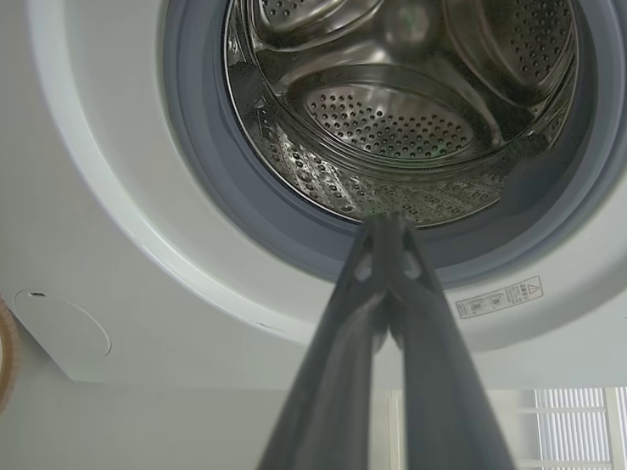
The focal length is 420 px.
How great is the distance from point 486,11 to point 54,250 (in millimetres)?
600

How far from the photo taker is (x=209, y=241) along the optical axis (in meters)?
0.424

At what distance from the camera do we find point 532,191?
1.138 feet

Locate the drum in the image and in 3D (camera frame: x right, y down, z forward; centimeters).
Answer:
(406,62), at (14.5, -27.4, 63.6)

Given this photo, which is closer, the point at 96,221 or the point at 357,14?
the point at 96,221

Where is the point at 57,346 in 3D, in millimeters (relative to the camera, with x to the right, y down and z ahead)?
(-296, 129, 561)

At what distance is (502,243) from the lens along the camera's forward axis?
0.349 metres

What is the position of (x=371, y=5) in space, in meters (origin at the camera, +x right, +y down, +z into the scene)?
(0.082, -0.340, 0.595)

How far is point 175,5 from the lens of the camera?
11.63 inches

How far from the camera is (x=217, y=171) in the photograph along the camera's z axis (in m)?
0.374

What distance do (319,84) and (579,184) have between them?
0.497 meters

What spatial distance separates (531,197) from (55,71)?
39.0 centimetres

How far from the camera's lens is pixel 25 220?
0.433 m

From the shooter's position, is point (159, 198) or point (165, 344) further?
point (165, 344)

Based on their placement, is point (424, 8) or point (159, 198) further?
point (424, 8)

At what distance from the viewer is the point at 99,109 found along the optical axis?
0.362 m

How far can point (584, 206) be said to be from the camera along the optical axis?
0.998ft

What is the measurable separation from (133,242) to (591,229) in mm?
400
